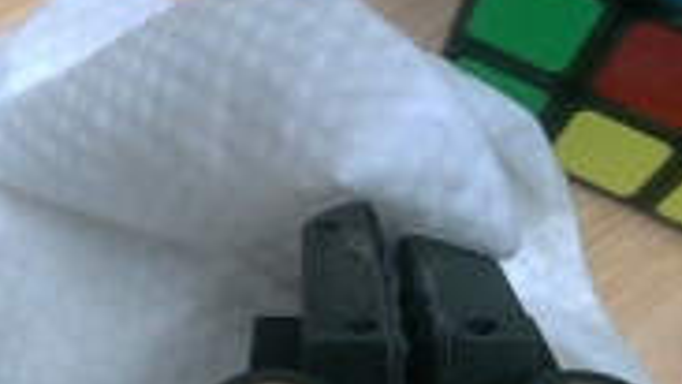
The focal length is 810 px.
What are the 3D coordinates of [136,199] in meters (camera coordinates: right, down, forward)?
(-0.027, 0.001, 0.104)

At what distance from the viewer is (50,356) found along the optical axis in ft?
0.337

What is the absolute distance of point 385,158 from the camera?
0.083 m

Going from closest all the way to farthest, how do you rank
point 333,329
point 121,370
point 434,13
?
point 333,329, point 121,370, point 434,13

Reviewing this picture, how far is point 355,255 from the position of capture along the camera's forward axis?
8.3 cm

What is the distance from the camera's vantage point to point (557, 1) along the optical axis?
94 mm

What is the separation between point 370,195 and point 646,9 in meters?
0.041

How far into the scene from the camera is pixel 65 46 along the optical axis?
118mm

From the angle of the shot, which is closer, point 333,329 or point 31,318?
point 333,329

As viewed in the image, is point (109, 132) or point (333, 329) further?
point (109, 132)

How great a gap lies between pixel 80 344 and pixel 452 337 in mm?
51

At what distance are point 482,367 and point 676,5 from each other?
0.169 feet

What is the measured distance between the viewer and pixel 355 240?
84 mm

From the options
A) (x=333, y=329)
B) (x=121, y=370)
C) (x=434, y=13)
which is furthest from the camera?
(x=434, y=13)

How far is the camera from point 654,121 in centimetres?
11.2

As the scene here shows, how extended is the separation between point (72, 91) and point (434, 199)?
0.046 meters

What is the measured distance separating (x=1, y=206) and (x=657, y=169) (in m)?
0.090

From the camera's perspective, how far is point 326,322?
0.242 ft

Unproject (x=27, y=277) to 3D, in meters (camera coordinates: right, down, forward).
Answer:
(-0.043, 0.012, 0.108)

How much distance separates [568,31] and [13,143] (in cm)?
6.9

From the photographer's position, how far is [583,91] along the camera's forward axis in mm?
106

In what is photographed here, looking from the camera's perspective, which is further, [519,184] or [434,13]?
[434,13]

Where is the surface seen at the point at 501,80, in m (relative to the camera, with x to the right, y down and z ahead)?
(0.020, -0.014, 0.105)
